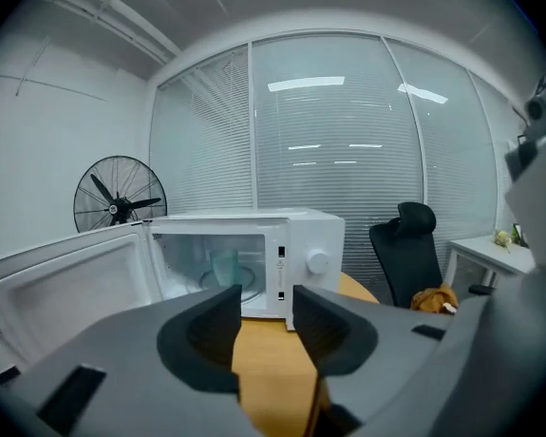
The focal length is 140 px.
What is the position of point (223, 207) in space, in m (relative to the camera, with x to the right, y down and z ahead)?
(-0.336, -0.075, 0.941)

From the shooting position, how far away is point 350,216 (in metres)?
0.79

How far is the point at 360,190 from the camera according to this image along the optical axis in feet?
2.49

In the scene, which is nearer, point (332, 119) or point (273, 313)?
point (273, 313)

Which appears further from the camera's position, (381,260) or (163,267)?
(381,260)

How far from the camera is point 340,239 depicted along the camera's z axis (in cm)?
23.0

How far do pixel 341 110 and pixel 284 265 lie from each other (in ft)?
3.12

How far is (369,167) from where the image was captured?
72.9 centimetres

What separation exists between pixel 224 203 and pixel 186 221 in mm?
697

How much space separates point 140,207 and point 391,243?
4.924 ft

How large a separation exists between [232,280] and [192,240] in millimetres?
245

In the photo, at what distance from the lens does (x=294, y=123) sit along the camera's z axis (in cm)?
77.2

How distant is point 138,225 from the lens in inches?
9.42

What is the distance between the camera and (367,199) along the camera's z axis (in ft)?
2.48

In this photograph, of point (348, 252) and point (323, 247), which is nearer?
point (323, 247)

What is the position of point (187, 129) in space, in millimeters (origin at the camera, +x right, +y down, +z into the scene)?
(-666, -707, 914)

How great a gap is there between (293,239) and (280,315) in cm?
18.8

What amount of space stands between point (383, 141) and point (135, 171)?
164.0cm

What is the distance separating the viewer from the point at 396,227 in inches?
22.77

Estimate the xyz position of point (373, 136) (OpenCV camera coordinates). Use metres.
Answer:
(0.606, -0.487, 0.696)

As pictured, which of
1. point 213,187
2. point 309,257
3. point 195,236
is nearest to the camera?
point 309,257

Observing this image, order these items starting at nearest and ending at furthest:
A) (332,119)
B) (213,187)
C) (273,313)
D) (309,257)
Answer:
(309,257) → (273,313) → (332,119) → (213,187)

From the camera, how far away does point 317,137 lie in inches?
29.99
